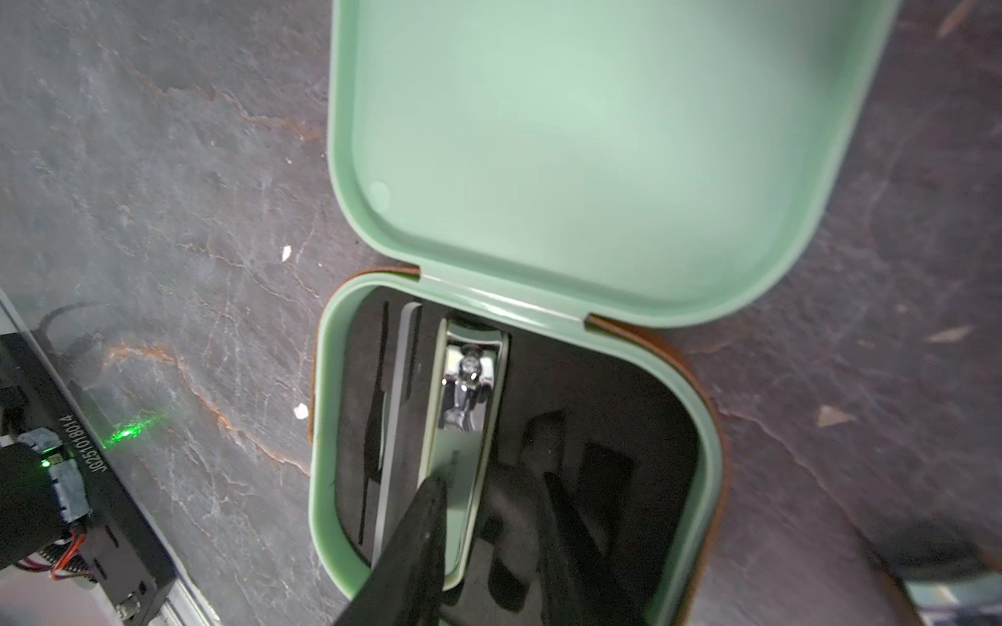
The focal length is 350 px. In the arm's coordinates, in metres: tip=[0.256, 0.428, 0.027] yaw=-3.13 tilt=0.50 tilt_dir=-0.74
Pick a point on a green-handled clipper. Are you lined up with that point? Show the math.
Green-handled clipper: at (465, 413)
Spot straight below the gripper: (497, 499)
Error right in the image: about -0.008 m
Error up in the image: about 0.024 m
Image right, in the arm's axes = (cos(yaw), sin(yaw)) = (cos(-3.13), sin(-3.13)) = (-1.000, -0.012)
Image up, in the arm's axes = (-sin(yaw), cos(yaw)) = (0.012, -1.000)
Move = error right * image right + error up * image up = -0.008 * (-1.000, -0.012) + 0.024 * (0.012, -1.000) = (0.008, -0.024) m
Target = tip + move = (0.256, 0.428) + (0.008, -0.024) = (0.264, 0.404) m
Distance to move = sqrt(0.008^2 + (-0.024)^2) = 0.025 m
Lined up (within 0.02 m)? 0.025 >= 0.02, so no
